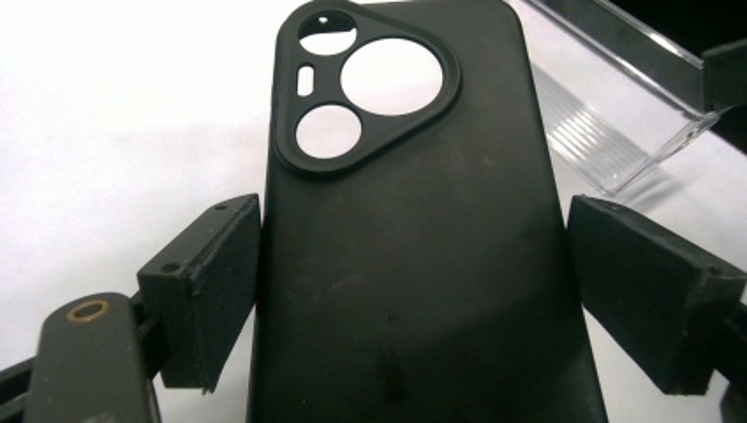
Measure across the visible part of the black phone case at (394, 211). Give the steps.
Physical size ≈ 6.9 cm
Edges: (266, 211), (559, 211)
Size in the image = 559 − 266 = 293 px
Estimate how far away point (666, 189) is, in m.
0.29
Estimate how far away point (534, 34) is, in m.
0.41
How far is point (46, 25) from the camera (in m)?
0.23
